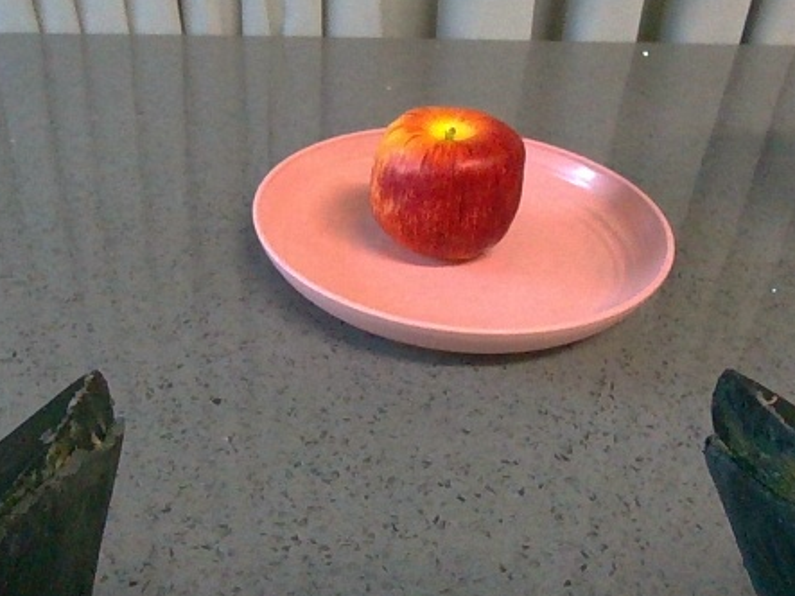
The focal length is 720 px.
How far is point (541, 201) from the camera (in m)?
0.391
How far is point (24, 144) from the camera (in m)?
0.479
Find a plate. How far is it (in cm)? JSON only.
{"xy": [584, 255], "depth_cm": 34.9}
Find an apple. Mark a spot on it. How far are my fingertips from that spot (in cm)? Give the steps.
Where the fingertips would meet: at (398, 382), depth ≈ 10.2 cm
Apple: at (449, 162), depth ≈ 30.7 cm
Forward = object depth − fingertip depth = 30.7 − 10.2 = 20.5 cm
Right of the fingertips ≈ 4.0 cm
Down from the fingertips ≈ -5.1 cm
Distance = √(forward² + right² + down²) = √(20.5² + 4.0² + (-5.1)²) = 21.5 cm
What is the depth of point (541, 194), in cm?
39.4
